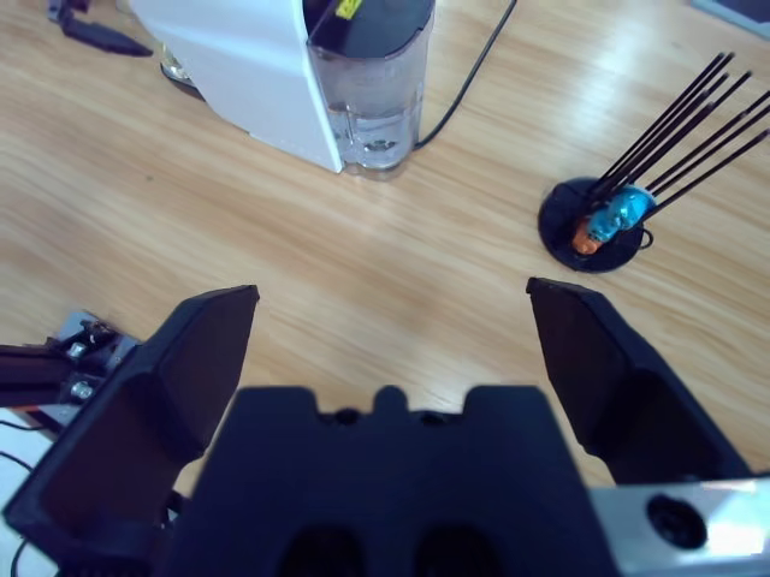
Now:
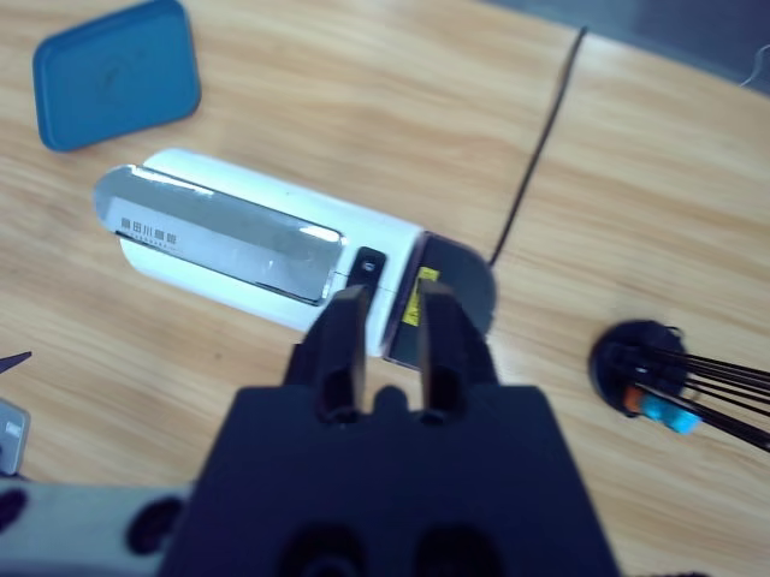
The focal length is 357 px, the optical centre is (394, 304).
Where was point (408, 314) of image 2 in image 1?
[342, 7]
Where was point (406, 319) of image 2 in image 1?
[338, 11]
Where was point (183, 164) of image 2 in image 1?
out of view
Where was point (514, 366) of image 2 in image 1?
[462, 215]
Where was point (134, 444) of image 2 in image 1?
[31, 264]
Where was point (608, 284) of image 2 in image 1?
[561, 145]
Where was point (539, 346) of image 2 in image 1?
[489, 198]
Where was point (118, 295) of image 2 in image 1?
[66, 114]
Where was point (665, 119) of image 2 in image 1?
[615, 18]
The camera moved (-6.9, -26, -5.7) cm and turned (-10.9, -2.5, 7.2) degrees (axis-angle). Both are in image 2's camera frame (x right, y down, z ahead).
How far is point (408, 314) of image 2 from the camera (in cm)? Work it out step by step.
In image 1: (342, 7)
Lens distortion: small
With the camera's turn undone = (342, 7) rotated by (10.9, 2.5, -7.2) degrees = (300, -117)
Disparity in y = -117 - 314 = -431 px
Pixels from centre = -117 - 304 = -421 px
Depth = (focal length · move down - pixels from centre · move ahead) / disparity = (357 · (-26) - (-421) · (-5.7)) / (-431) = (-9282 - 2399.7) / (-431) = -11681.7 / (-431) = 27.1 cm
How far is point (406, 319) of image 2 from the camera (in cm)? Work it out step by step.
In image 1: (338, 11)
Lens distortion: small
With the camera's turn undone = (338, 11) rotated by (10.9, 2.5, -7.2) degrees = (296, -110)
Disparity in y = -110 - 319 = -429 px
Pixels from centre = -110 - 304 = -414 px
Depth = (focal length · move down - pixels from centre · move ahead) / disparity = (357 · (-26) - (-414) · (-5.7)) / (-429) = (-9282 - 2359.8) / (-429) = -11641.8 / (-429) = 27.1 cm
